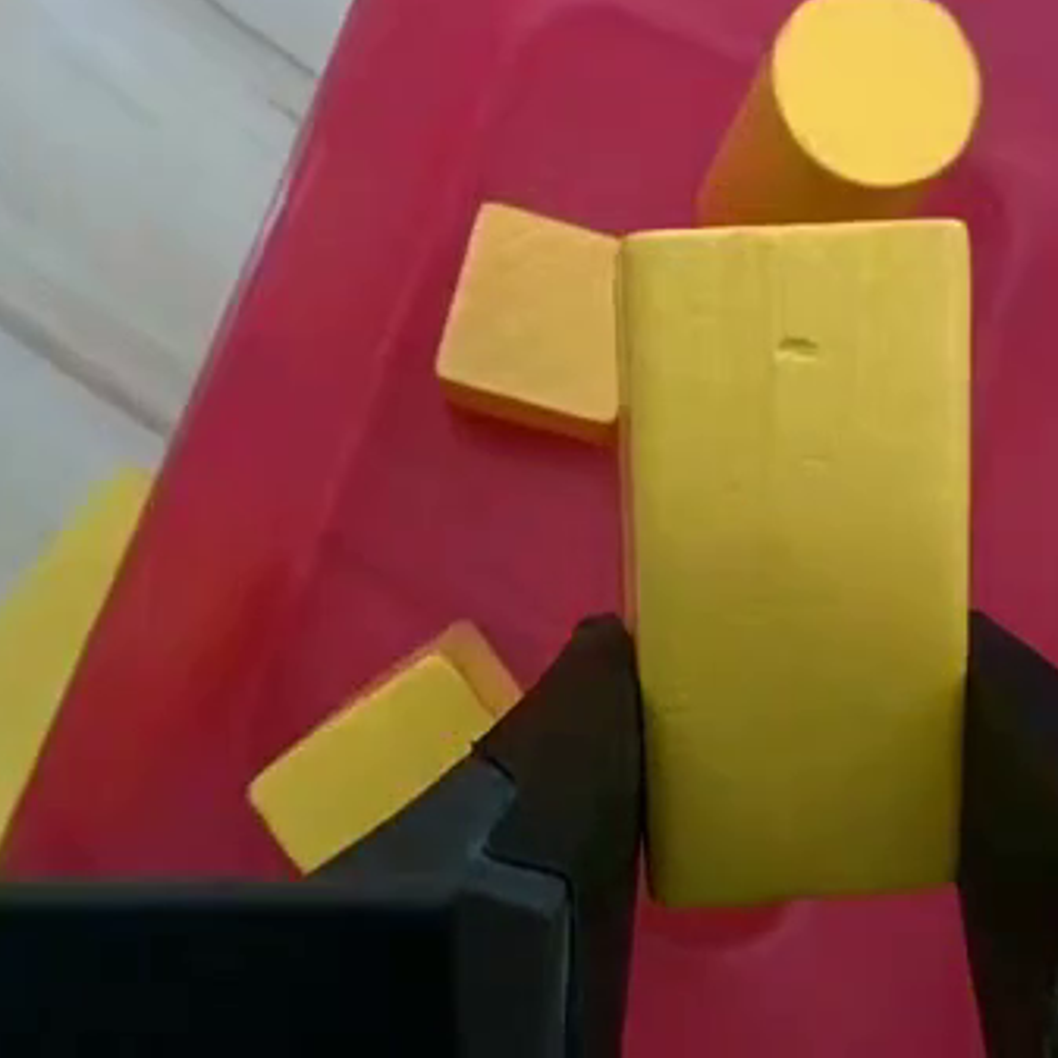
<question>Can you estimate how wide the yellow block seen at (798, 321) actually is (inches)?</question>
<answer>around 1.1 inches</answer>
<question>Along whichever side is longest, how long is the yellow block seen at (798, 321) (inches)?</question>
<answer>around 2.2 inches</answer>
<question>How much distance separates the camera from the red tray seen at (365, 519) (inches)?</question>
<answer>around 7.4 inches</answer>
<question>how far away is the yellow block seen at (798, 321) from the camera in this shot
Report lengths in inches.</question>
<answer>around 3.4 inches</answer>
